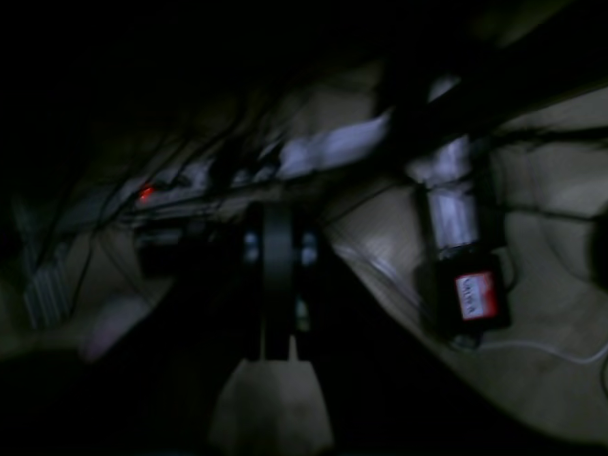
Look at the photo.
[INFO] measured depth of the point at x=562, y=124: 54.2 centimetres.
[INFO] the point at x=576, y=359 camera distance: 58.2 centimetres.
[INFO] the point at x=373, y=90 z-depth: 54.7 centimetres.
